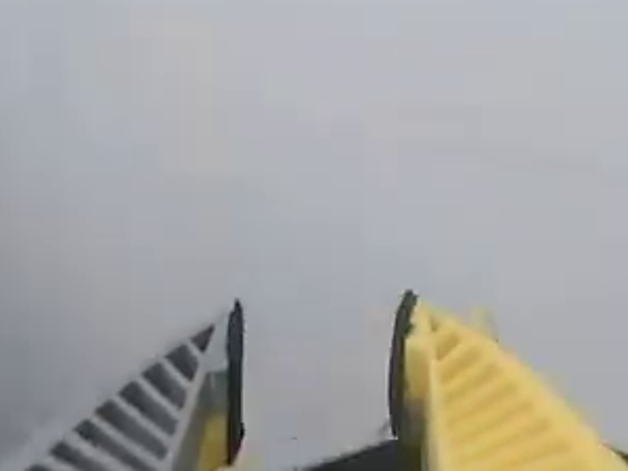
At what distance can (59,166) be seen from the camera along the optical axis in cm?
127.7

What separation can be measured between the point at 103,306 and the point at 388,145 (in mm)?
543

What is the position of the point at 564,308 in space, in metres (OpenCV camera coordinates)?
(0.209, 0.061, 0.798)

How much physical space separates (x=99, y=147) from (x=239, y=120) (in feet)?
0.870

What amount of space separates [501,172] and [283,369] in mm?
372

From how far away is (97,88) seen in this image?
1.189m

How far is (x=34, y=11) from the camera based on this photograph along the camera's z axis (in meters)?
1.242

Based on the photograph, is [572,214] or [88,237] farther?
[88,237]

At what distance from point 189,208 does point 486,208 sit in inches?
16.16

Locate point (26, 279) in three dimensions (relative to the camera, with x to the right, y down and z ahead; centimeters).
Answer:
(-41.0, 6.2, 138.9)

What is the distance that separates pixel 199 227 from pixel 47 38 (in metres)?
0.349

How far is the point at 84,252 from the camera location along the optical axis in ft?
4.194

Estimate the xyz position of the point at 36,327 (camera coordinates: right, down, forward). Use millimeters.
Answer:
(-395, 130, 1392)

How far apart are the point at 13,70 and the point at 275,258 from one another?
0.520 m

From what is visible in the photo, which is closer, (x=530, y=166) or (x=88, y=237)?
(x=530, y=166)

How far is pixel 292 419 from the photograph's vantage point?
41.82 inches

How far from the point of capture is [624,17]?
2.323 ft

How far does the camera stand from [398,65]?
0.865m

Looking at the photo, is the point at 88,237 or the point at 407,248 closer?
the point at 407,248

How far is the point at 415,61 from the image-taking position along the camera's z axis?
2.790ft

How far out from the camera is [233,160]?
104.5 cm
